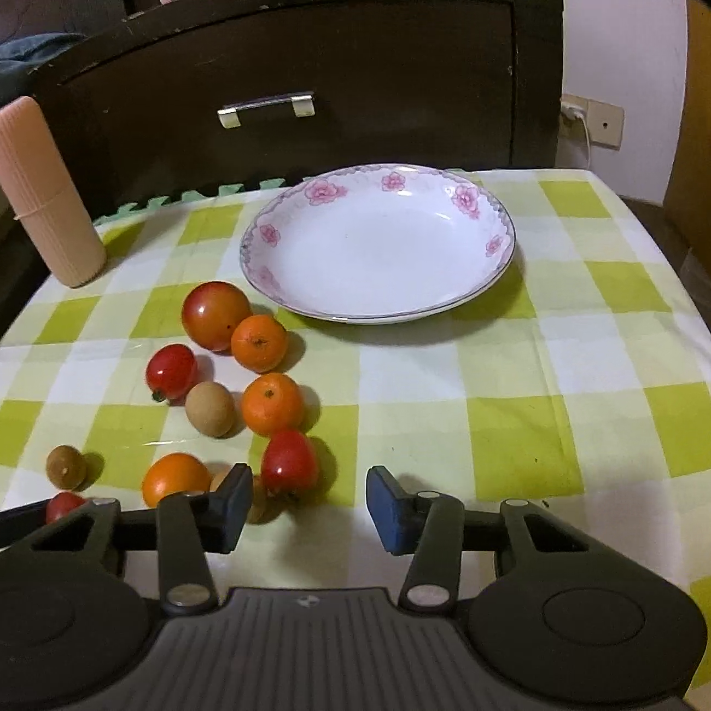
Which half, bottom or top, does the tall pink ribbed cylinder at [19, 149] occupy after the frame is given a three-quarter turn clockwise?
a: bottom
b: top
a
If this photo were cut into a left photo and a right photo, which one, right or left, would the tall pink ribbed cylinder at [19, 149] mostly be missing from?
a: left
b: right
b
